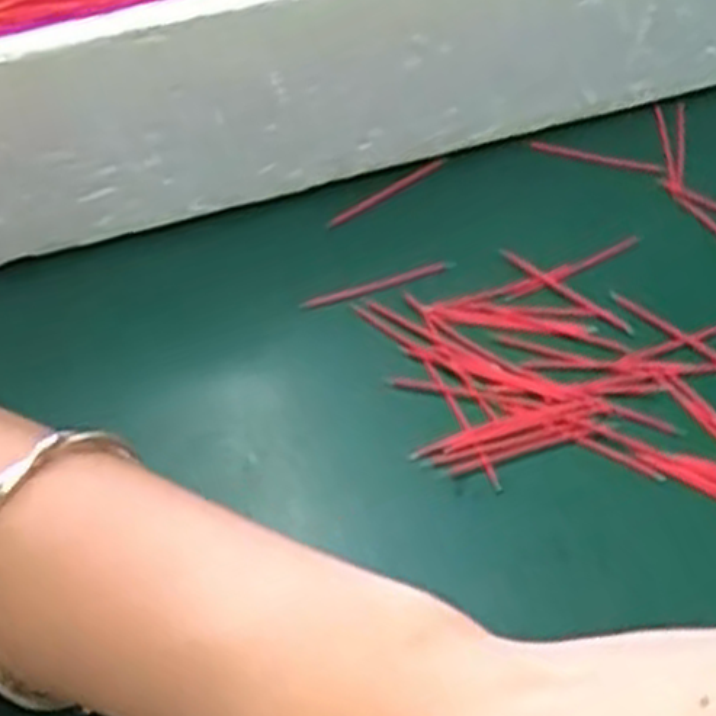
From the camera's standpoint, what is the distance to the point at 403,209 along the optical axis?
0.375m

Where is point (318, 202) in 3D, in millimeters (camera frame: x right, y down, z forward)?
(-13, -52, 381)

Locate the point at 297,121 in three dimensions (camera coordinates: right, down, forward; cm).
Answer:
(-1.9, -7.4, 35.7)

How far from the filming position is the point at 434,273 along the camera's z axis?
0.357 meters

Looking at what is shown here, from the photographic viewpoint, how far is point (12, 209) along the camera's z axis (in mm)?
353

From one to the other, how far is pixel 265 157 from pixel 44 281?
8.2 cm

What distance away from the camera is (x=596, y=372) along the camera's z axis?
1.072 feet

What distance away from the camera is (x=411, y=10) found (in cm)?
33.7

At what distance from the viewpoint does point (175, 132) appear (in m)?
0.348

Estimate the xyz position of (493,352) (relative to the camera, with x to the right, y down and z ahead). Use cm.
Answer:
(3.9, -0.2, 33.7)

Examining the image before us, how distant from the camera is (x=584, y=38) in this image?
36.6cm

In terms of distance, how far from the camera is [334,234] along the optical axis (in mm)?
373

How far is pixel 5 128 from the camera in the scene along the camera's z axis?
0.329 m

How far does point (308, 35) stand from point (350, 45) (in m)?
0.014

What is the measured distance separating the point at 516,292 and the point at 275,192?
0.087 meters
